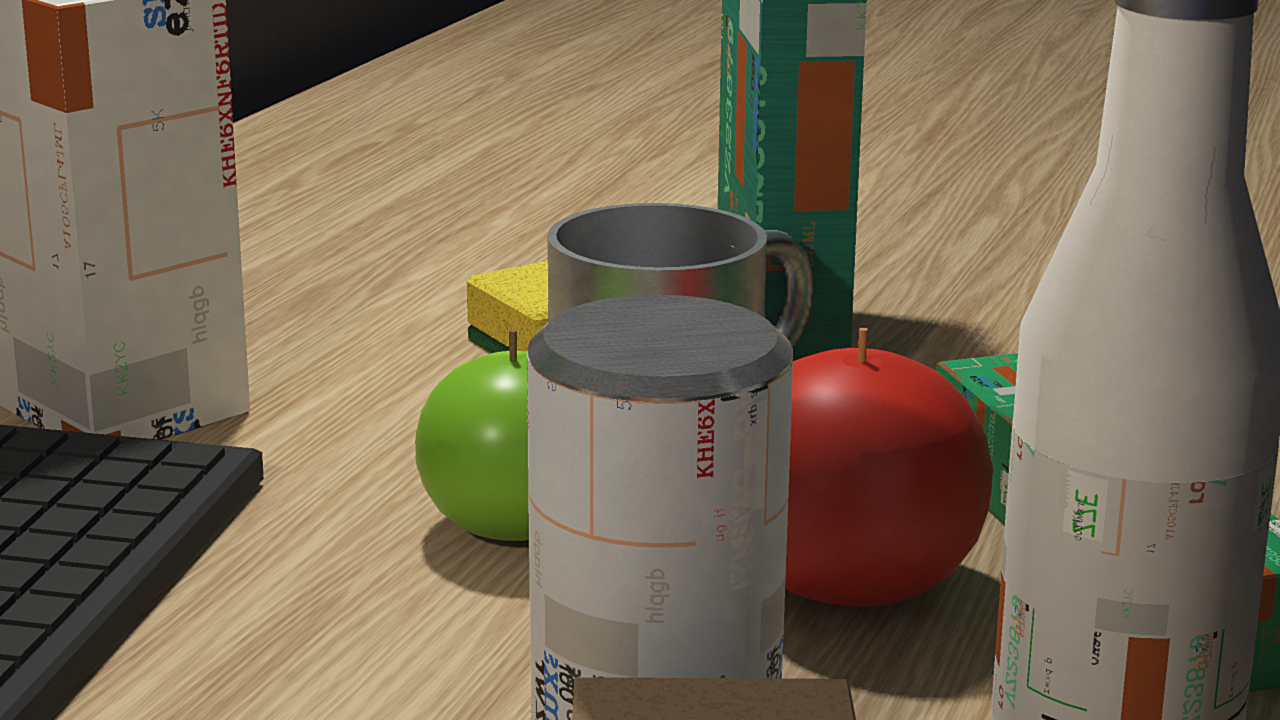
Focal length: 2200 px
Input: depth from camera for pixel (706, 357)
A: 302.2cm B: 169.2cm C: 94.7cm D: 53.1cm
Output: D: 53.1cm
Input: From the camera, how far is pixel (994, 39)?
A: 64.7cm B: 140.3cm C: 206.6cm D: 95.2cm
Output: B: 140.3cm
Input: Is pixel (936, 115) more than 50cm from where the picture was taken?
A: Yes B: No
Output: A: Yes
